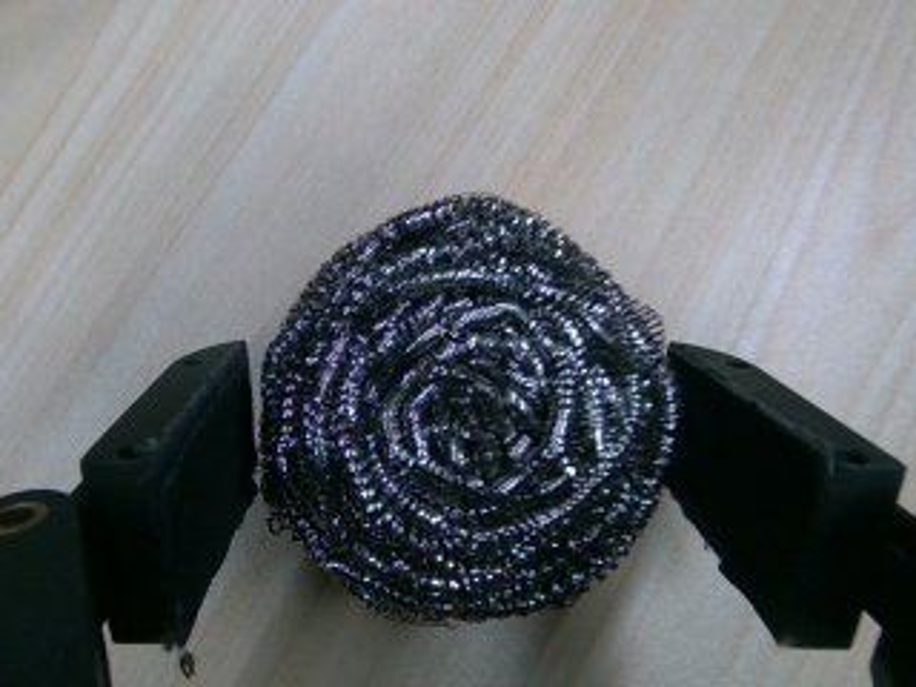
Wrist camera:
how wide would u say the round steel-wool scourer is
Tell me briefly.
About 5.5 centimetres across.

If I'm looking through this camera, how far away is the round steel-wool scourer? Tell me briefly.
7.8 centimetres from the camera.

